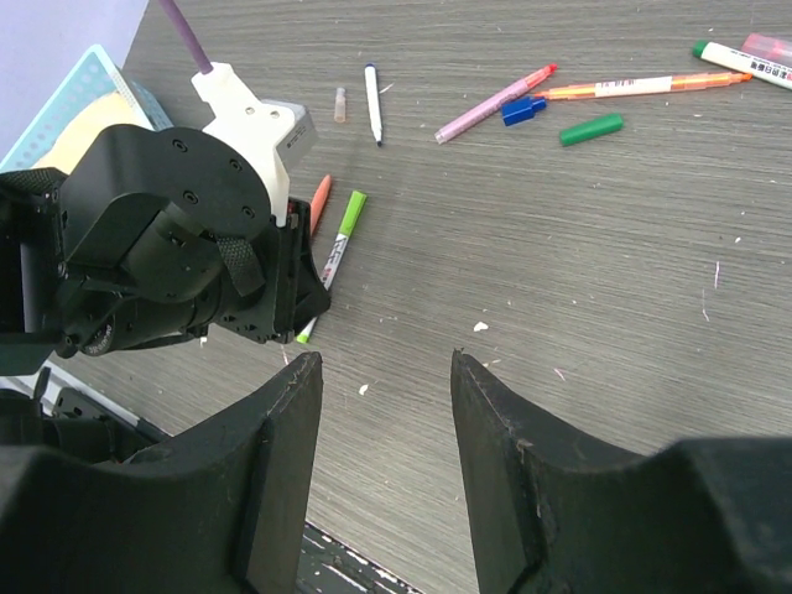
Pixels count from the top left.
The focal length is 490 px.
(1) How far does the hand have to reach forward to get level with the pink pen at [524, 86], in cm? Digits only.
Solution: 28.7
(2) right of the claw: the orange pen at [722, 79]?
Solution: Yes
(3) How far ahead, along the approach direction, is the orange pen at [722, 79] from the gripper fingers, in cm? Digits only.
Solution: 23.2
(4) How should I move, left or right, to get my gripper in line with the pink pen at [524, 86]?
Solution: right
